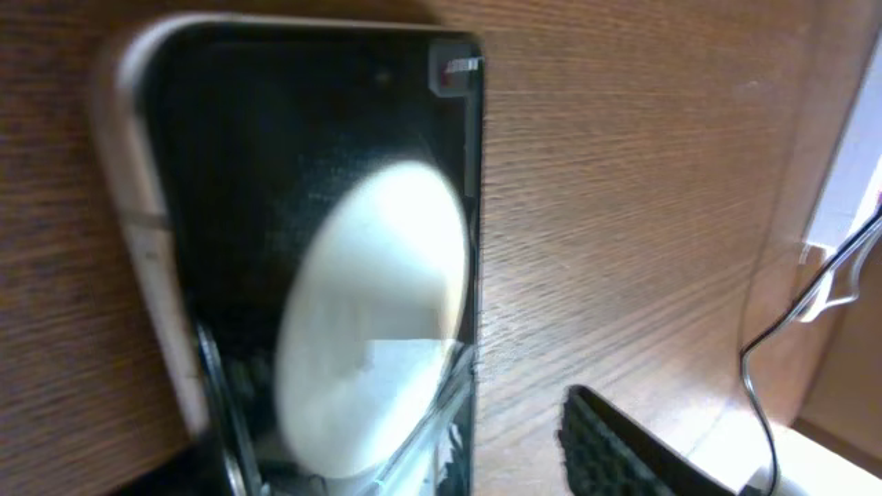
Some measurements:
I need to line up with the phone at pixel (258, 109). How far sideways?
The TCP must translate sideways to align with the phone, by 25 mm left.
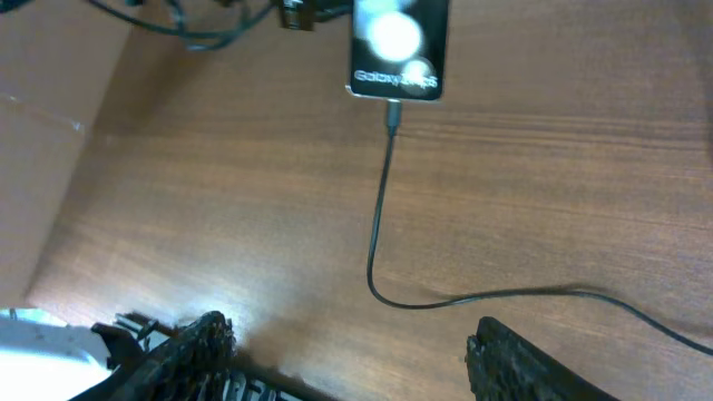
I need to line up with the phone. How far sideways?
The TCP must translate sideways to align with the phone, by 32 mm right.
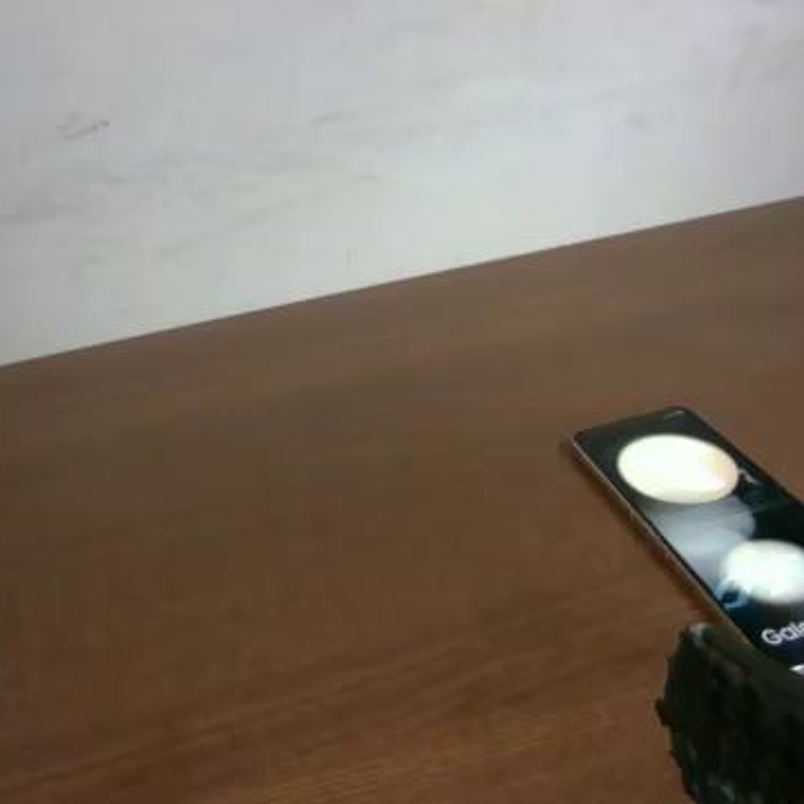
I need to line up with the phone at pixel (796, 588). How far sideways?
The TCP must translate sideways to align with the phone, by 185 mm right.
